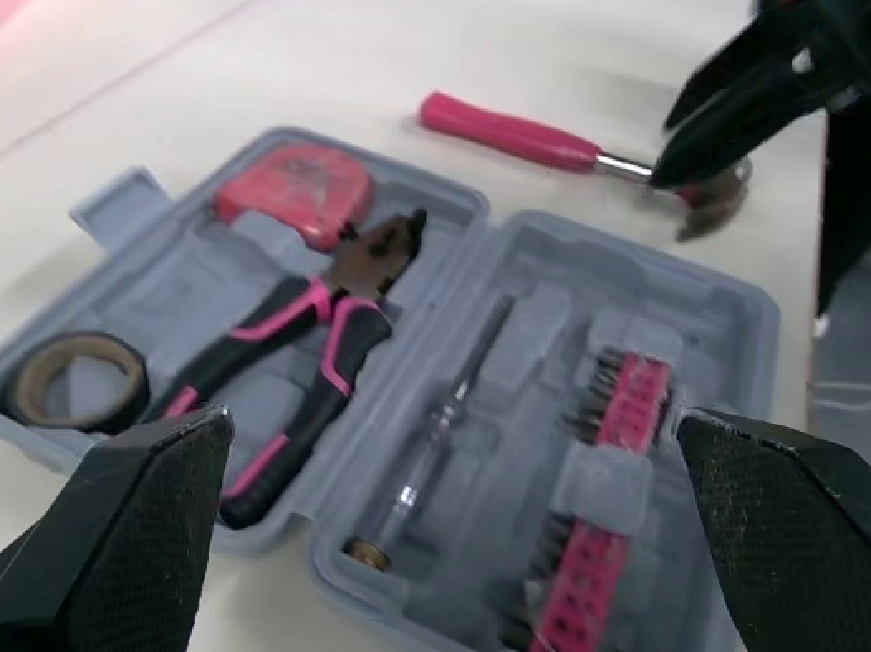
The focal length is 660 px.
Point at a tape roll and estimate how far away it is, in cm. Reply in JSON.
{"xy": [50, 359], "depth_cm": 22.8}
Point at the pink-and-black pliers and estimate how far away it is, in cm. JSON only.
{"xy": [340, 298], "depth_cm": 25.8}
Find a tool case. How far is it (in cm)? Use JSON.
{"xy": [182, 273], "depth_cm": 26.3}
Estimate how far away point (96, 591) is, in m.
0.06
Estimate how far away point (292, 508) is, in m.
0.20
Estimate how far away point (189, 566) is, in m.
0.08
